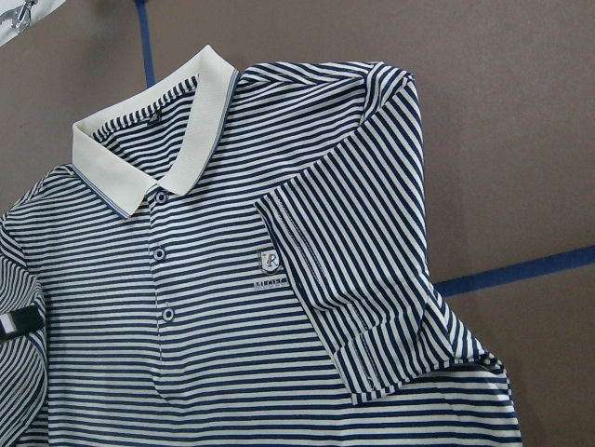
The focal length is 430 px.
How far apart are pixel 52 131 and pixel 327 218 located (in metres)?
0.332

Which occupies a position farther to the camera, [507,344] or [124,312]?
[124,312]

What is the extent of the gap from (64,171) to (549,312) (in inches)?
16.86

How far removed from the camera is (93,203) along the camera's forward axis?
411 millimetres

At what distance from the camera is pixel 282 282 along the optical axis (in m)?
0.317

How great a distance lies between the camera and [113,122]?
0.401 m

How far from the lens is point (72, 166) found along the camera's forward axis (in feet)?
1.348

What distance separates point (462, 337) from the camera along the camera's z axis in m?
0.252

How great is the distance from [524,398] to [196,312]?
0.232m

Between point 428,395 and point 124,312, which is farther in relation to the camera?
point 124,312

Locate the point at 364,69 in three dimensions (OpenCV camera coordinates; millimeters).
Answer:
(48, -111, 312)

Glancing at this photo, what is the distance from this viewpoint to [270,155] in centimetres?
34.0

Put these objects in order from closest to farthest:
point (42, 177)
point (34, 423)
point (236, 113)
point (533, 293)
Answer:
point (533, 293) → point (236, 113) → point (34, 423) → point (42, 177)

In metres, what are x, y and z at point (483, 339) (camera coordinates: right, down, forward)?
(0.112, 0.071, 0.259)

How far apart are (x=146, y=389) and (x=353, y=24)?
333 mm

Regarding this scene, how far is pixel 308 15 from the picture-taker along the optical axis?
35.4cm

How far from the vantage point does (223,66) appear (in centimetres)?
36.1

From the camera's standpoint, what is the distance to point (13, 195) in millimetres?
462

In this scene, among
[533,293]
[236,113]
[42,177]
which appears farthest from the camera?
[42,177]

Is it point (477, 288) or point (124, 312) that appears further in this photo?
point (124, 312)

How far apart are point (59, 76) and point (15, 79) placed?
3.04 inches

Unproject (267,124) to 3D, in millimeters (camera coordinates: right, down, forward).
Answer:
(-25, -78, 345)

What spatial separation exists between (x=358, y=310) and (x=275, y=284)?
0.067m
